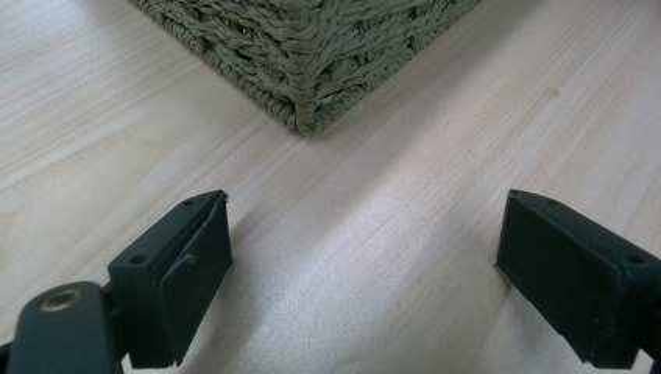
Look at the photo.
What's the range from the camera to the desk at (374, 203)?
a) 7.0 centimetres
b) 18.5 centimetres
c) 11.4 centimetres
c)
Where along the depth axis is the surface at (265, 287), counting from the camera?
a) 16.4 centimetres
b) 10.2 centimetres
b)
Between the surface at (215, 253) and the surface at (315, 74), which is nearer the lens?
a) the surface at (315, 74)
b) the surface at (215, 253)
b)
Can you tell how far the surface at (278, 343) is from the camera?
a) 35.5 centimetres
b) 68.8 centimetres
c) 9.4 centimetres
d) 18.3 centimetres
c)
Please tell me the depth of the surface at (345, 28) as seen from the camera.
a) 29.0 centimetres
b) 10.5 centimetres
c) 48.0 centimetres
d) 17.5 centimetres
b)
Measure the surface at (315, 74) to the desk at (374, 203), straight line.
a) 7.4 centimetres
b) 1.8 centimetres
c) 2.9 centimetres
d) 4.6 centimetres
d)
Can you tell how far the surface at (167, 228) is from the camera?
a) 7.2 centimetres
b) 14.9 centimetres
a)
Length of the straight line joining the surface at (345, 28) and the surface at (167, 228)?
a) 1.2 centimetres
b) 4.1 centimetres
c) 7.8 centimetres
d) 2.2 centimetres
c)
